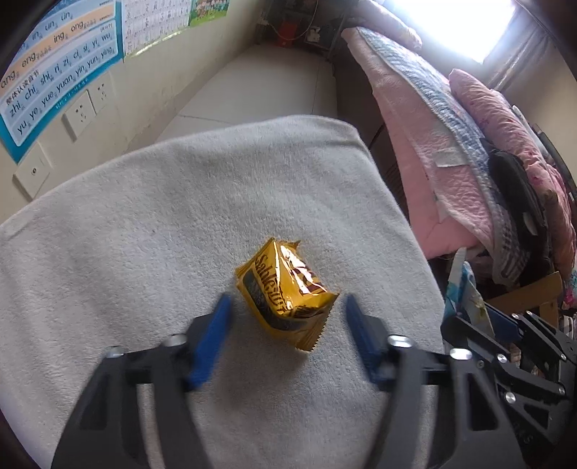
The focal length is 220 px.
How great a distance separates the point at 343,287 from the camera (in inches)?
5.71

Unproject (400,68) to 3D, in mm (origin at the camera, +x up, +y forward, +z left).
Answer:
(529, 446, -338)

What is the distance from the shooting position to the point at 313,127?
196 mm

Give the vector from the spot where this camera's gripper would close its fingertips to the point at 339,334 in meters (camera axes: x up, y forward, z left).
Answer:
(-0.024, 0.001, -0.033)

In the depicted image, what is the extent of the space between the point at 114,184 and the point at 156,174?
3.8 cm

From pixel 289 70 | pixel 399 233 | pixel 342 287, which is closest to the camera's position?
pixel 342 287

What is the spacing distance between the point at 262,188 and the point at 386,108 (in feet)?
1.57

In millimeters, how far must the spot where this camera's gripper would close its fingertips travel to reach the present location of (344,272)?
46

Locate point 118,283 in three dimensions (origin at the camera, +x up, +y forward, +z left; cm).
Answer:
(-2.5, 10.6, 10.6)

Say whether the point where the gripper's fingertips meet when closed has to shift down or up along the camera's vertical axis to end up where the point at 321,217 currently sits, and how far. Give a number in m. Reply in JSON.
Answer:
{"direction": "up", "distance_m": 0.054}

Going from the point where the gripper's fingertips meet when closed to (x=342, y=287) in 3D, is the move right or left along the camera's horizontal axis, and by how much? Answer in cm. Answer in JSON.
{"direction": "right", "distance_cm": 3.6}

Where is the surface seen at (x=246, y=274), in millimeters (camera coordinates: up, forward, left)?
(-16, 116, 23)

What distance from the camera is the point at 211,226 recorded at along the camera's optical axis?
0.14 m

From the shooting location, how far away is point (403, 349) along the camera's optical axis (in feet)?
0.23

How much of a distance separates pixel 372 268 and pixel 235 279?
99 mm

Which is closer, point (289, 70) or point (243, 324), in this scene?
point (243, 324)

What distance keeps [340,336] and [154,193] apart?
0.524 ft

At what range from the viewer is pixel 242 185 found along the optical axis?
0.505 feet

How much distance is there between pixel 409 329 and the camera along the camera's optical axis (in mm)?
145

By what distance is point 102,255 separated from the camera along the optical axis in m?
0.11

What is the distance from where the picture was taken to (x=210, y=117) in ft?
2.61

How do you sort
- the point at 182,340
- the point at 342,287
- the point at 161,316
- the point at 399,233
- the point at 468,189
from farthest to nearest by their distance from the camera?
the point at 468,189
the point at 399,233
the point at 342,287
the point at 161,316
the point at 182,340

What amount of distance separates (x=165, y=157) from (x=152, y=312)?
0.12 m

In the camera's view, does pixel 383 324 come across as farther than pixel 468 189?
No

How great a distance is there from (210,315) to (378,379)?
74mm

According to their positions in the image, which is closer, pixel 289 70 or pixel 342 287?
pixel 342 287

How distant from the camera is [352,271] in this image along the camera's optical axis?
0.15 meters
